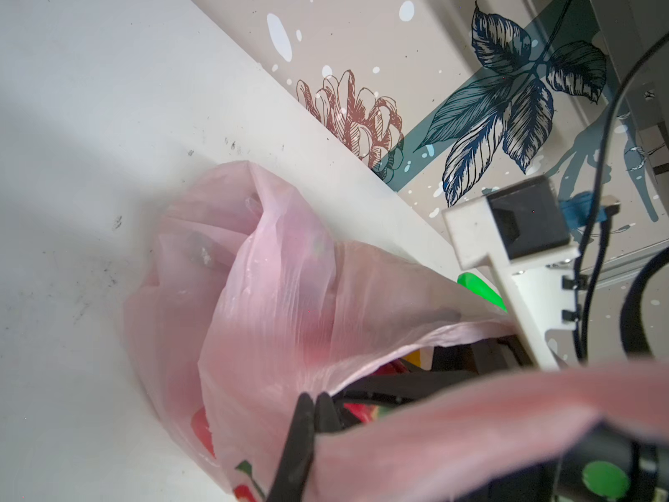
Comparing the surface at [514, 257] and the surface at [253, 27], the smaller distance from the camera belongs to the surface at [514, 257].
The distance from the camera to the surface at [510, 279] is 0.134 m.
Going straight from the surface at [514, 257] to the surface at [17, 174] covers 0.292 m.
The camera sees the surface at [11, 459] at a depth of 0.122 m.
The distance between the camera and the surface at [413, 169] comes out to 0.623 m.
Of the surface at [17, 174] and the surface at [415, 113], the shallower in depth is the surface at [17, 174].
